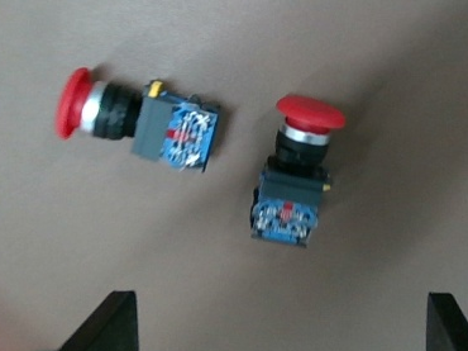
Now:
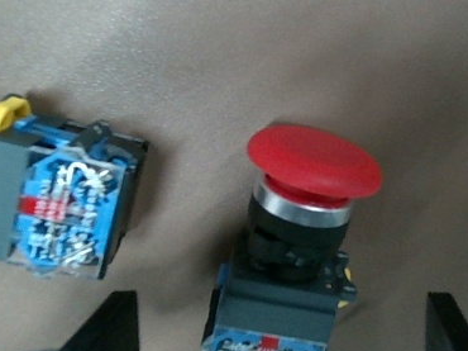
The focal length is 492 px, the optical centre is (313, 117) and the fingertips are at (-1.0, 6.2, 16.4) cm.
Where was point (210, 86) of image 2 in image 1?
[253, 76]
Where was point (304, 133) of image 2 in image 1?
[304, 98]
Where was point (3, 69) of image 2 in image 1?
[143, 67]
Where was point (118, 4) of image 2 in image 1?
[204, 32]
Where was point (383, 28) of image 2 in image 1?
[346, 44]
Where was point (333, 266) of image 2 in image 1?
[320, 172]
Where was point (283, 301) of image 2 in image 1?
[295, 184]
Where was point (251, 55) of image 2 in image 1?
[275, 59]
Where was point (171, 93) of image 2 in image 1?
[233, 79]
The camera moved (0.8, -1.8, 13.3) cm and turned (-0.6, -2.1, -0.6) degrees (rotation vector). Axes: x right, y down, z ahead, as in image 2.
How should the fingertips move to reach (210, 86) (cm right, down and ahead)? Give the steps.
Same point in image 1: (253, 76)
Lens distortion: small
Without the rotation = (253, 76) rotated by (0.6, 2.1, 0.6) degrees = (272, 70)
Parallax in x = 272 - 210 = 62 px
Pixels from centre = 272 - 313 = -41 px
Depth = (focal length * move right - pixels from centre * move ahead) / parallax = (492 * 0.8 - (-41) * 13.3) / 62 = (393.6 - (-545.3)) / 62 = 938.9 / 62 = 15.1 cm
Right of the camera = (x - centre x) * depth / focal length = (210 - 313) * 15.1 / 492 = -3.2 cm
Down from the camera = (y - centre y) * depth / focal length = (86 - 117) * 15.1 / 492 = -1.0 cm
Offset = (right, down, depth) - fingertips = (-3.2, -1.0, 15.1) - (-1.0, 6.2, 16.4) = (-2.2, -7.2, -1.3) cm
Is that point where the fingertips would close? no
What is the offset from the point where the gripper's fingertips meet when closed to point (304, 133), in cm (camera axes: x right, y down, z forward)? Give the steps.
Same point in image 1: (304, 98)
Lens distortion: small
Without the rotation = (304, 98) rotated by (0.6, 2.1, 0.6) degrees = (322, 93)
Parallax in y = 93 - 133 = -40 px
Pixels from centre = 93 - 117 = -24 px
Depth = (focal length * move down - pixels from centre * move ahead) / parallax = (492 * (-1.8) - (-24) * 13.3) / (-40) = (-885.6 - (-319.2)) / (-40) = -566.4 / (-40) = 14.2 cm
Right of the camera = (x - centre x) * depth / focal length = (304 - 313) * 14.2 / 492 = -0.3 cm
Down from the camera = (y - centre y) * depth / focal length = (133 - 117) * 14.2 / 492 = 0.5 cm
Offset = (right, down, depth) - fingertips = (-0.3, 0.5, 14.2) - (-1.0, 6.2, 16.4) = (0.7, -5.7, -2.2) cm
Is that point where the fingertips would close? no
